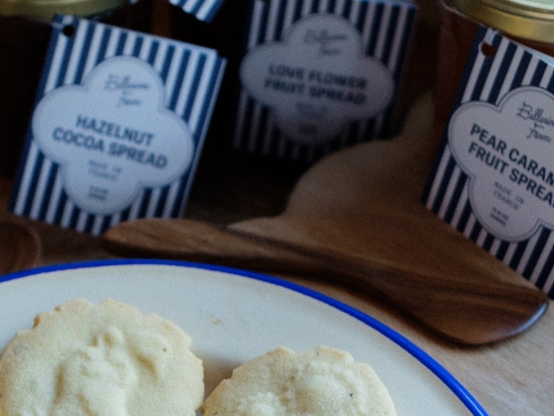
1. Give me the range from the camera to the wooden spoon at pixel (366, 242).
63 cm
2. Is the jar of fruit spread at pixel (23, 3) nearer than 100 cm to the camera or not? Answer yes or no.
Yes
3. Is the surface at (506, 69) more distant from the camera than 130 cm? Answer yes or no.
No
